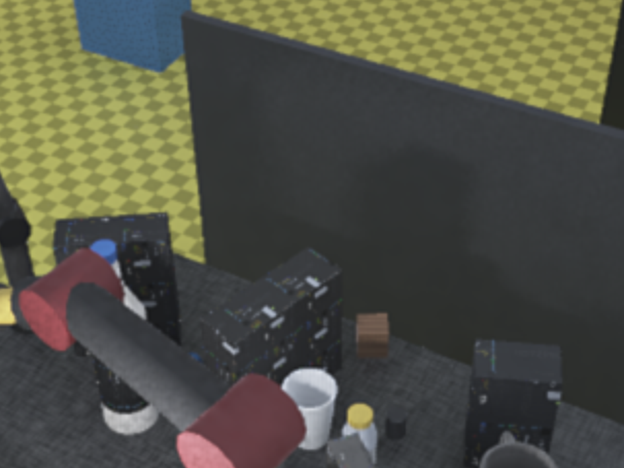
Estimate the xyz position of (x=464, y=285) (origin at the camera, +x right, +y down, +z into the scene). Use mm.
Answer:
(253, 86, 1977)

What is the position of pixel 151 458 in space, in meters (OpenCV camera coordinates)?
(-0.211, 0.294, 1.524)

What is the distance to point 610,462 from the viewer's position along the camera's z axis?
1518 mm

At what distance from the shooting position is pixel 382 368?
64.58 inches

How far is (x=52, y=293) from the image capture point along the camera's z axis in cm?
126.2

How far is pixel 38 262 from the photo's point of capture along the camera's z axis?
2.853m

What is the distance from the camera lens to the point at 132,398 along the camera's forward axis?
1.511 meters

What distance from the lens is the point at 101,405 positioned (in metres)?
1.557

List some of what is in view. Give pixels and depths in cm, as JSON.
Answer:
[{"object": "box", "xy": [279, 322], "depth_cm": 146.5}, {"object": "block", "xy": [371, 335], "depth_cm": 162.4}]

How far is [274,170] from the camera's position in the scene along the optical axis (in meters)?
2.034

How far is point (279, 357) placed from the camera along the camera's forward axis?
1.505 m
